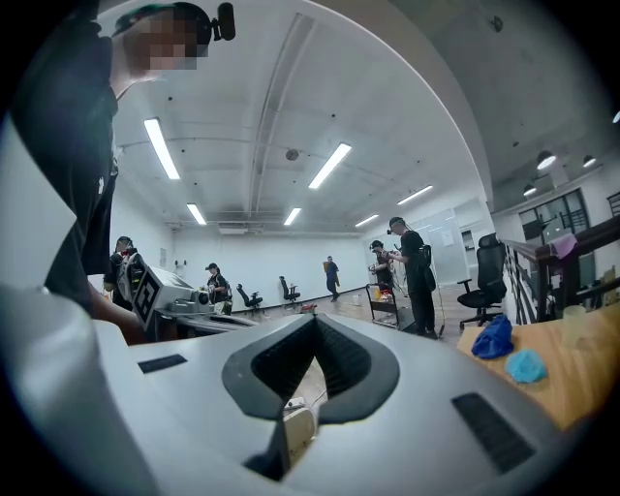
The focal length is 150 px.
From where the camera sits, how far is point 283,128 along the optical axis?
2.301 metres

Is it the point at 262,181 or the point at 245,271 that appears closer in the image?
the point at 262,181

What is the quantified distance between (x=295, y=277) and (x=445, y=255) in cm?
549.3

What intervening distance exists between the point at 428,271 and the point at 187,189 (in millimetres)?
5316

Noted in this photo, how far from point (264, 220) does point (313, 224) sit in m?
2.112

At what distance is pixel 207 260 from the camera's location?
4677 mm

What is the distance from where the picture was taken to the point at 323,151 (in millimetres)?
3027

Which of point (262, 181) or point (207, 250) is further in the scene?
point (207, 250)

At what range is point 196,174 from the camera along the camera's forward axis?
2717 millimetres

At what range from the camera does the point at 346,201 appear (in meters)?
5.384

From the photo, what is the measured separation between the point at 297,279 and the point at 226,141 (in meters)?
5.107

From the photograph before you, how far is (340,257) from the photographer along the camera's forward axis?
682.9 centimetres

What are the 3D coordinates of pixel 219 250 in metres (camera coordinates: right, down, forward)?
(-3.551, 0.283, 4.936)

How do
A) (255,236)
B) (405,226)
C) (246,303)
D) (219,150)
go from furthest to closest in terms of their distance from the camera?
(255,236)
(246,303)
(219,150)
(405,226)

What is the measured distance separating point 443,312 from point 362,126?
3.958 m

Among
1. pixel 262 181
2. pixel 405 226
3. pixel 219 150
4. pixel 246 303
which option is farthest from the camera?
pixel 246 303

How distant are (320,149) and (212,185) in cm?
286.5

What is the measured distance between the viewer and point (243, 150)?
2.506 metres

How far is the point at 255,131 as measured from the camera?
2.107 metres

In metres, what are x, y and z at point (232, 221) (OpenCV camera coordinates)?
(-2.700, -0.722, 4.490)

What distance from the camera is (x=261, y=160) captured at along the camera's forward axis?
294.2cm

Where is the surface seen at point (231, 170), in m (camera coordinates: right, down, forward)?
(-1.941, -1.690, 2.958)

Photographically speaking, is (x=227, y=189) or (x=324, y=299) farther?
(x=324, y=299)
